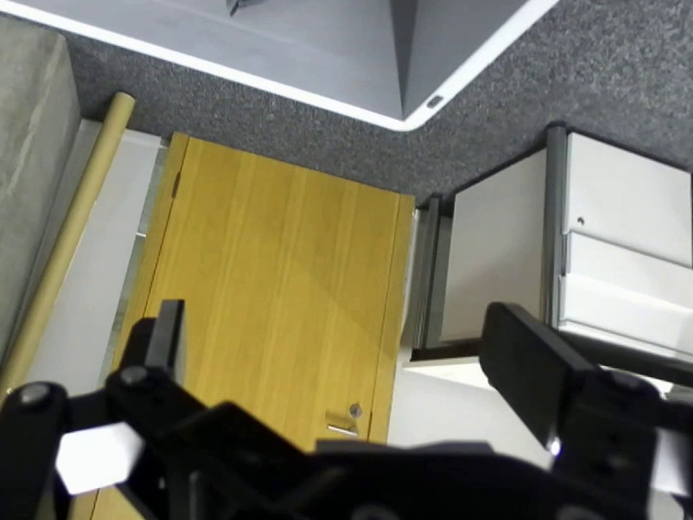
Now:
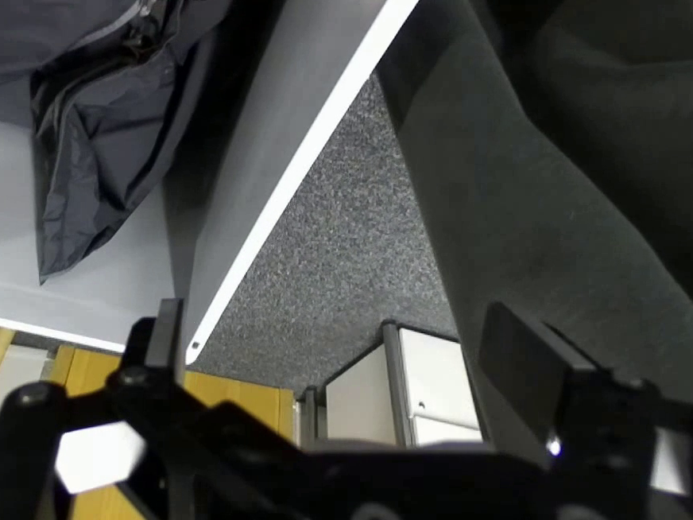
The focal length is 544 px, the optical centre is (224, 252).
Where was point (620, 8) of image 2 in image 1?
out of view
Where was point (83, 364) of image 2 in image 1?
[197, 151]
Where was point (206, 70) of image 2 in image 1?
out of view
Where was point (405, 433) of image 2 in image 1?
[556, 252]
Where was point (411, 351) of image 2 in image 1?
[579, 160]
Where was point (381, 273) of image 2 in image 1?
[571, 59]
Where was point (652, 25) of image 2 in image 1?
out of view
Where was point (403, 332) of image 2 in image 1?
[573, 137]
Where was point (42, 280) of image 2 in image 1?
[232, 8]
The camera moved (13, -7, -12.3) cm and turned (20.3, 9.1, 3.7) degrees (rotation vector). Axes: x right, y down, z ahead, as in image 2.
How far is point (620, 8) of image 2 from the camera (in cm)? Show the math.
In image 1: out of view, so can't triangulate
Estimated depth ≈ 30.5 cm
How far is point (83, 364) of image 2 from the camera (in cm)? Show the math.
In image 1: (197, 151)
Lens distortion: small
With the camera's turn undone = (197, 151) rotated by (-20.3, -9.1, -3.7) degrees = (108, 351)
Disparity in x = 108 - 83 = 25 px
Pixels from centre = 108 - 224 = -116 px
Depth = (focal length * move right - pixels from centre * move ahead) / disparity = (544 * 13 - (-116) * (-12.3)) / 25 = (7072 - 1426.8) / 25 = 5645.2 / 25 = 225.8 cm
